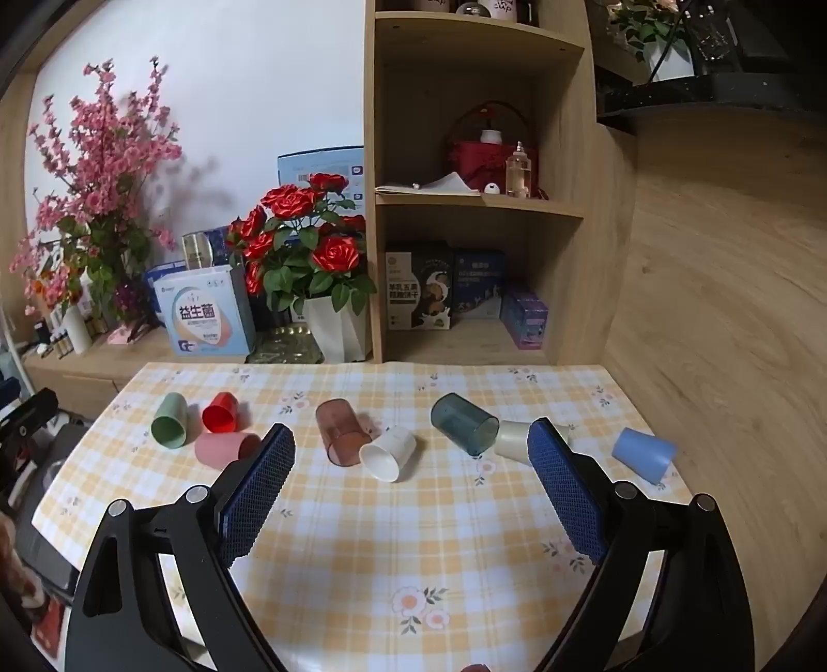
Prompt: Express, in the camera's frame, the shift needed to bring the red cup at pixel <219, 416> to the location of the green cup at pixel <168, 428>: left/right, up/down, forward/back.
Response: left: 0.108 m / down: 0.027 m / back: 0.039 m

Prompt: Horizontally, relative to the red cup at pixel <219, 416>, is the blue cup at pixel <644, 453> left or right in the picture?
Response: right

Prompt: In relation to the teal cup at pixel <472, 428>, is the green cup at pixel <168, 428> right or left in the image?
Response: left

